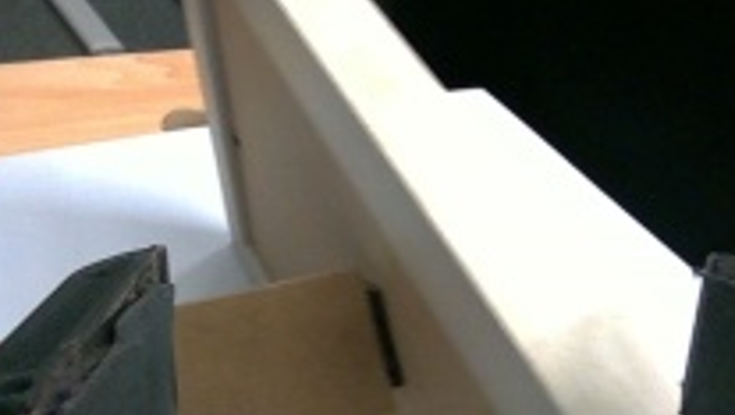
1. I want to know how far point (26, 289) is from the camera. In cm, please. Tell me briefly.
The camera is separated from point (26, 289) by 31.5 cm.
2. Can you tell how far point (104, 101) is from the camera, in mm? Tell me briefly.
Point (104, 101) is at a depth of 465 mm.
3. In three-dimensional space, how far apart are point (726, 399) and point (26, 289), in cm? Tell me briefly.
The straight-line distance between point (726, 399) and point (26, 289) is 29.0 cm.
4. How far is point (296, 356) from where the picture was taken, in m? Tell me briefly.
From the viewpoint of this photo, point (296, 356) is 0.197 m away.
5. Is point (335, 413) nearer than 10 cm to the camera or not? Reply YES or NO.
NO
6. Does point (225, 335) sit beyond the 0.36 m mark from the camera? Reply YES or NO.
NO
